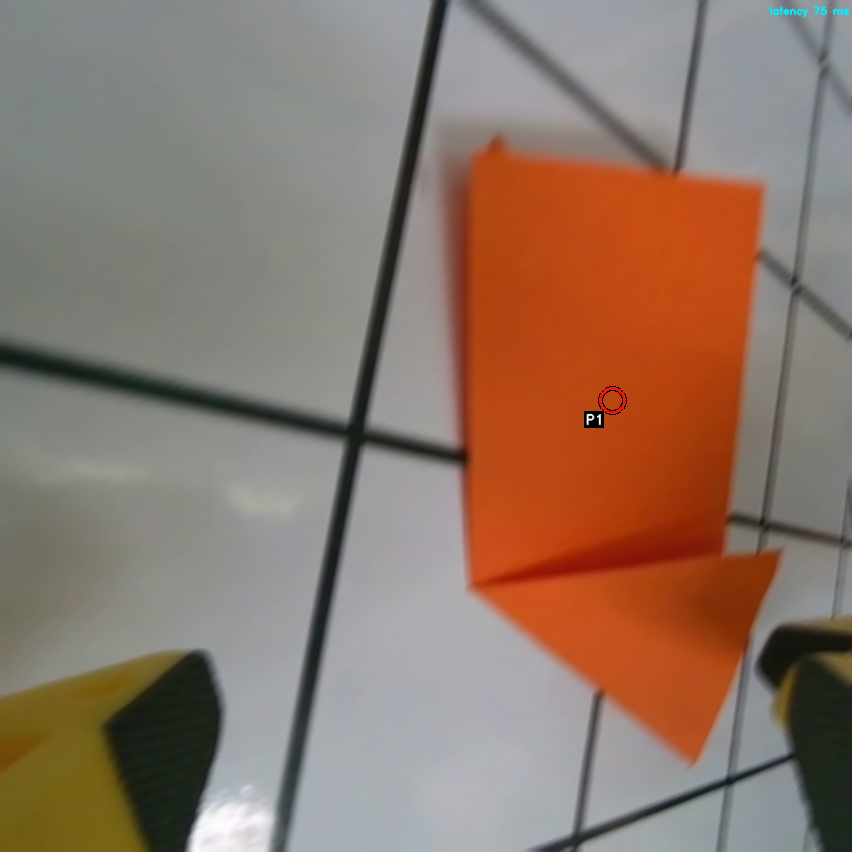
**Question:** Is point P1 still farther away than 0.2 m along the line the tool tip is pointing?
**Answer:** No

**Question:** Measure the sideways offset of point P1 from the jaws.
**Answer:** 0.030 m to the right

